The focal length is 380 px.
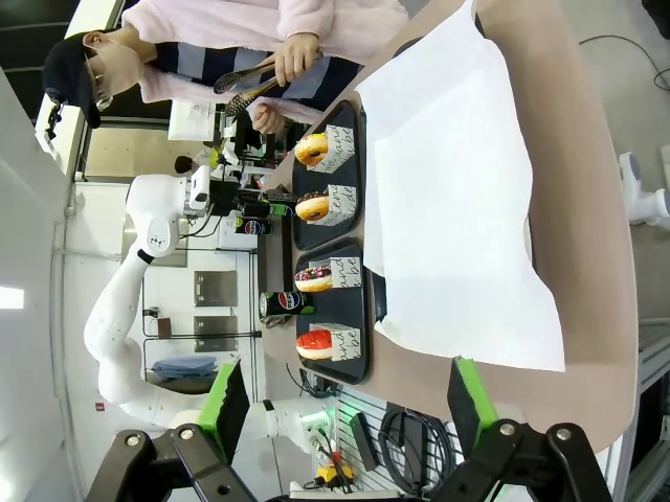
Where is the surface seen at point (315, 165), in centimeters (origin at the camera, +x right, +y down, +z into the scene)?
(-2.6, -18.2, 70.0)

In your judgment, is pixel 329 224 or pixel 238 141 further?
pixel 238 141

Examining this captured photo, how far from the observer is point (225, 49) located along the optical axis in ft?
2.316

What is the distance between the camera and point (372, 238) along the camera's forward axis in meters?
0.549

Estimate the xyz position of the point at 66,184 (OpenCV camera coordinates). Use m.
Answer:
(-2.791, -0.833, 3.331)

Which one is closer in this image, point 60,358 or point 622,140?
point 622,140

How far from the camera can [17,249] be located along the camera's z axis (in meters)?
2.452

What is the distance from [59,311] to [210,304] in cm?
161.8

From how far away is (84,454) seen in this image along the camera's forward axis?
10.031ft

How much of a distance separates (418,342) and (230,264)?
3.509 m

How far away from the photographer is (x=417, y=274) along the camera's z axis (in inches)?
18.46

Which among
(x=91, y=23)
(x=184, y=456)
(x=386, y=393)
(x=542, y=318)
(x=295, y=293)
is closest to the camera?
(x=184, y=456)

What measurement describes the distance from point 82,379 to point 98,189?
2.003 m

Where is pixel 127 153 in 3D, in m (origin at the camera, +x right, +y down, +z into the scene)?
(-2.265, -1.230, 3.755)

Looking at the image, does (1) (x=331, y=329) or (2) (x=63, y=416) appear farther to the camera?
(2) (x=63, y=416)

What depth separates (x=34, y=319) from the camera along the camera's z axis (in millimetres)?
2685

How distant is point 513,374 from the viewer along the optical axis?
344 mm

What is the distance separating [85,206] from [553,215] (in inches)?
168.00

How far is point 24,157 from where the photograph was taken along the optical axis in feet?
8.015

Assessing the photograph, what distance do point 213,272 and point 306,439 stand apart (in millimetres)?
2995

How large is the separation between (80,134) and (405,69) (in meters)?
4.331

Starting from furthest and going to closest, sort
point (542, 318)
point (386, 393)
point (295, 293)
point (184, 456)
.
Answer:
point (295, 293), point (386, 393), point (542, 318), point (184, 456)

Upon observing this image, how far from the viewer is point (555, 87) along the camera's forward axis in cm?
29.0
